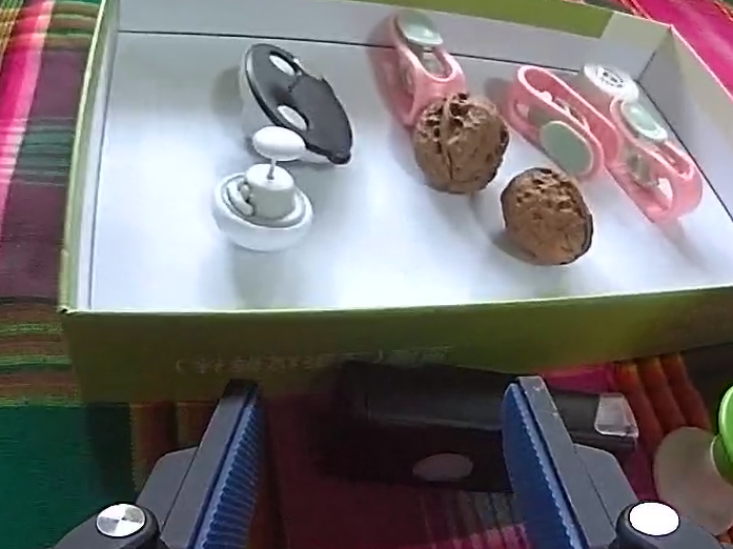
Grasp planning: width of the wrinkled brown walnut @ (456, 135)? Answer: Something like 0.028 metres.
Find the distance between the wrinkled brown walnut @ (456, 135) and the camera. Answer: 0.189 metres, roughly.
